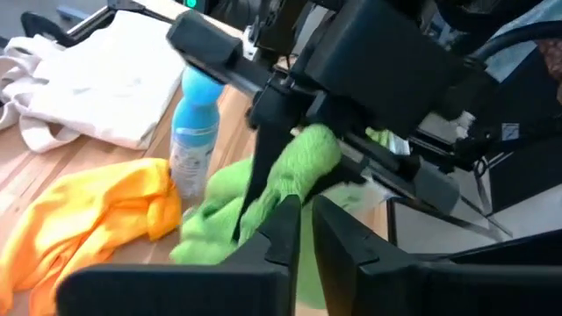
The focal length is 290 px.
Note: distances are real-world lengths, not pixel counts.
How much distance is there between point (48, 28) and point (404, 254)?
71.5cm

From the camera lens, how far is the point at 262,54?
669mm

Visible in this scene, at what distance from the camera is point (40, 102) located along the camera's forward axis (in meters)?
0.42

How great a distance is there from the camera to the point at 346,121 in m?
0.15

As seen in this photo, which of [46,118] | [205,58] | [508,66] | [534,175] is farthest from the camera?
[508,66]

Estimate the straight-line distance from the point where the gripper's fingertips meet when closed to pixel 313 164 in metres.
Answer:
0.04

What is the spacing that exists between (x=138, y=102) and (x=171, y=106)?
6.9 centimetres

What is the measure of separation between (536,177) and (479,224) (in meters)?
0.52

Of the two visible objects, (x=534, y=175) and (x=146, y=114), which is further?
(x=534, y=175)

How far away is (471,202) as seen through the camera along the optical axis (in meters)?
2.21

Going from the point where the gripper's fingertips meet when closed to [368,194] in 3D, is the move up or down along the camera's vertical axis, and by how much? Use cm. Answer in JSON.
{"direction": "down", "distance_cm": 4.3}

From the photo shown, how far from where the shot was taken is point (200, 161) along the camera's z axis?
1.295ft

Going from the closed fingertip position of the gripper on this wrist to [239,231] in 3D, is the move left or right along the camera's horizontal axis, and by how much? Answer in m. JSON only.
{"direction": "left", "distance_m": 0.036}

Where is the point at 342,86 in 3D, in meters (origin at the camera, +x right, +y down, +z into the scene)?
(0.026, -0.032, 0.123)

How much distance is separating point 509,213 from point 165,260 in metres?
2.55

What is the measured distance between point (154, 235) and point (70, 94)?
266mm

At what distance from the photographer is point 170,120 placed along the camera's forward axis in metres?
0.56

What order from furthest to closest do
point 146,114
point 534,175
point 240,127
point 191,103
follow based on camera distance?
point 534,175 → point 240,127 → point 146,114 → point 191,103

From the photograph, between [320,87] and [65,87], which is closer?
[320,87]

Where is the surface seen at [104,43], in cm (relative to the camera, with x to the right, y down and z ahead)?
(-34.8, -22.9, 55.1)

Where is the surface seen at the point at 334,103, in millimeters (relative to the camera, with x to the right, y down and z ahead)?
(26, -30, 147)

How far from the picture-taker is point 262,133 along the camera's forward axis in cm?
15.4

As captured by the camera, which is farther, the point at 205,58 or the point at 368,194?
the point at 368,194

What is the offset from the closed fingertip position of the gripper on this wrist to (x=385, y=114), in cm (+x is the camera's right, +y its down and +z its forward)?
(3.5, -3.9, 1.4)

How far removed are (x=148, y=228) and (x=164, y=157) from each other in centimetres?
14.4

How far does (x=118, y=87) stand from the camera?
0.51m

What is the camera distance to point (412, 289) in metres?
0.04
